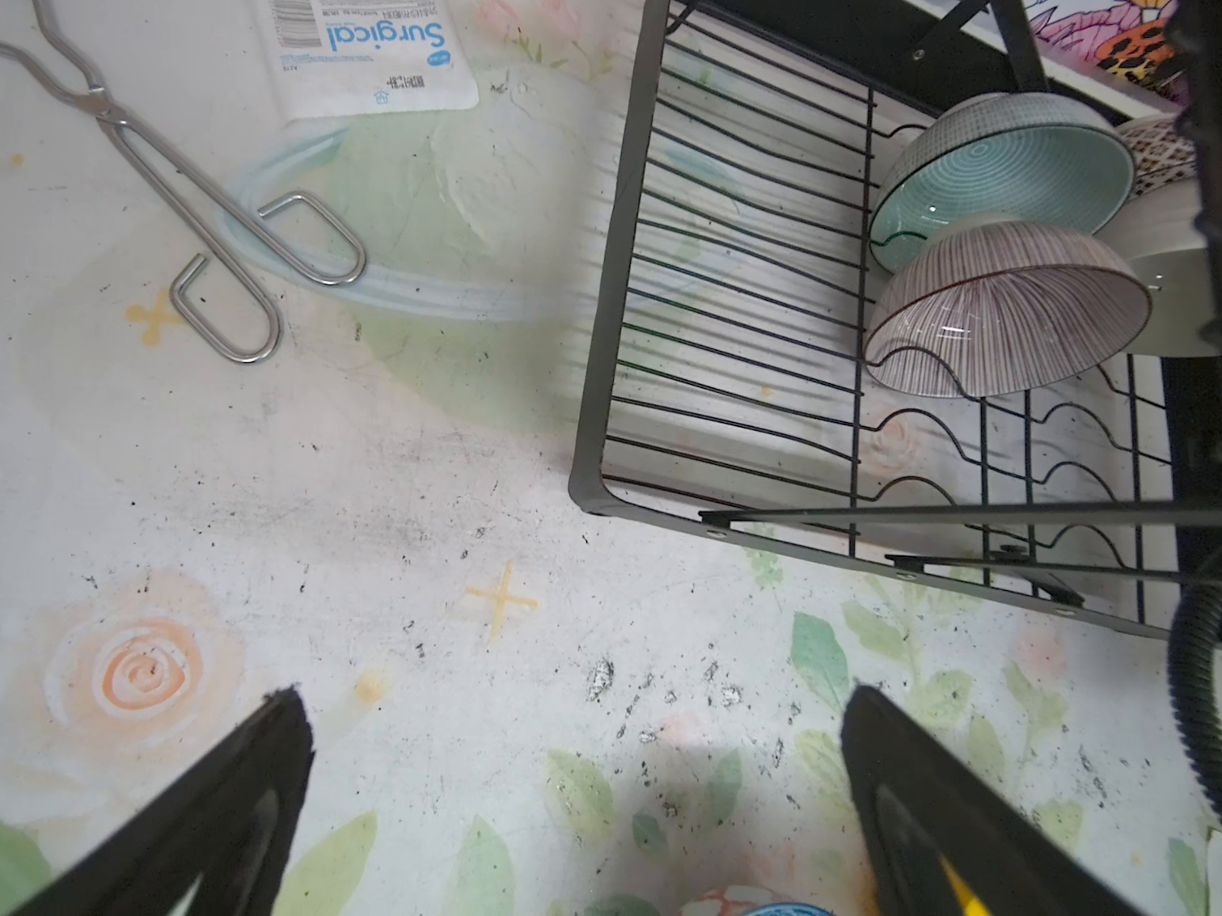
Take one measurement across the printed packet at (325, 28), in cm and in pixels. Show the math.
Actual size ≈ 9.2 cm
Opposite edges: (258, 33), (450, 21)
Size in pixels = √((450 - 258)² + (33 - 21)²) = 192 px
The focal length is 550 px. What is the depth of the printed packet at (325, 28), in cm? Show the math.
Distance from the camera = focal length × actual size / size in pixels = 550 × 9.2 / 192 = 26.4 cm
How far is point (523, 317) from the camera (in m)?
0.276
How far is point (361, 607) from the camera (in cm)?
23.3
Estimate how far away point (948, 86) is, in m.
0.332
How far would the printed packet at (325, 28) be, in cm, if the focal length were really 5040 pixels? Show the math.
Distance from the camera = focal length × actual size / size in pixels = 5040 × 9.2 / 192 = 241.5 cm
